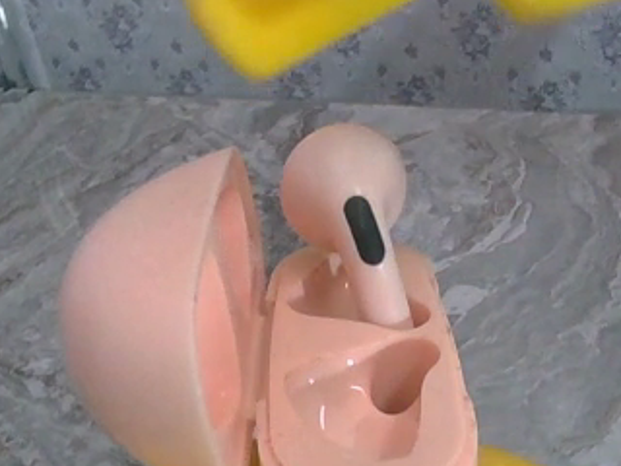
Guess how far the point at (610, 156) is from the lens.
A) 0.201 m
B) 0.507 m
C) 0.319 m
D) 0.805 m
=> B
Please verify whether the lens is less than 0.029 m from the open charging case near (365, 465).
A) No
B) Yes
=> A
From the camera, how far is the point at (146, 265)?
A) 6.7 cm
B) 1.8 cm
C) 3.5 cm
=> A
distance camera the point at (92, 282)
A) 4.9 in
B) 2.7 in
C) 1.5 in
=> B
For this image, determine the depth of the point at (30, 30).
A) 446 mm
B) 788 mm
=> B
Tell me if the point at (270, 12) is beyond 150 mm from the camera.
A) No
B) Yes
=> A
